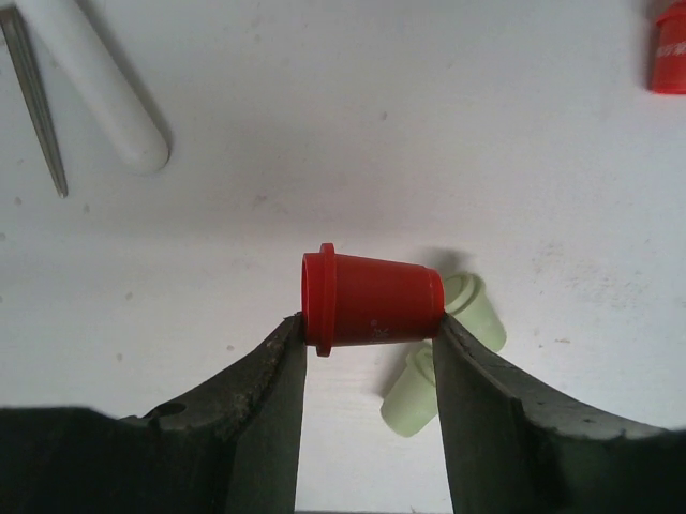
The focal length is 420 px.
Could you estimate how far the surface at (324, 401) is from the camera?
About 0.252 metres.
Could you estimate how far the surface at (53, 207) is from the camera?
About 0.232 metres.
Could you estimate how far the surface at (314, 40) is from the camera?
About 0.225 metres.
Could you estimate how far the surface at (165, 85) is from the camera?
About 0.226 metres.
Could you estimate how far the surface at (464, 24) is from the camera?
About 0.227 metres.
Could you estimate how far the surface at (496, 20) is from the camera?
About 0.227 metres.
